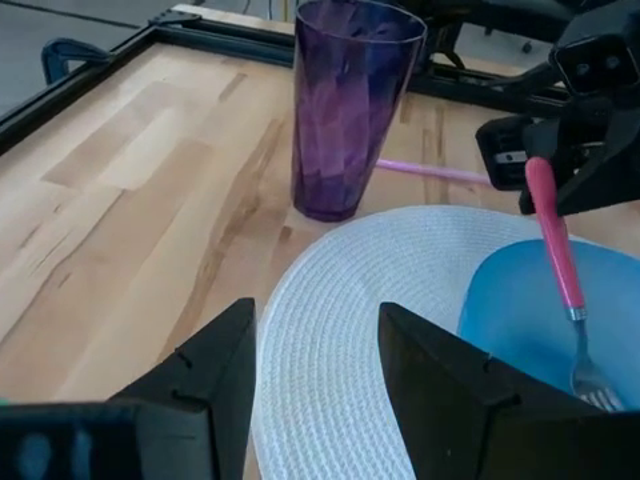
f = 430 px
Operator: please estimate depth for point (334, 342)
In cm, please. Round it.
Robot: 29 cm
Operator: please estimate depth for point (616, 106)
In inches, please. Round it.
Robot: 11 in
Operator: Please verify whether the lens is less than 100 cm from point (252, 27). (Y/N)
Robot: Y
